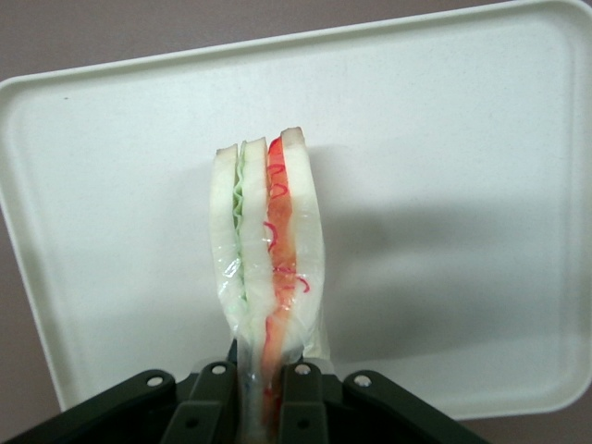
For this image, determine the depth of the tray near x=444, y=167.
Answer:
That's 22.9 centimetres.
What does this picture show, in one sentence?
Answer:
A black gripper holds a clear-wrapped sandwich with green and red fillings over a pale, empty tray.
Can you tell how far the spot at x=506, y=320 is from the camera?
Answer:
24.8 centimetres, roughly.
what depth is the spot at x=265, y=302 at
Answer:
The depth is 13.7 centimetres.
Would the sandwich near x=269, y=250 be more than 9 centimetres from the camera in this shot?
Answer:
yep
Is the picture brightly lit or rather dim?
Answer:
The picture is rather dim, with soft shadows.
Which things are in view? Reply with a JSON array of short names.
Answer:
["sandwich", "tray", "gripper"]
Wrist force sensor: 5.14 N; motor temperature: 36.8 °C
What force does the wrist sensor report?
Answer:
The wrist sensor reports a force of 5.14 N.
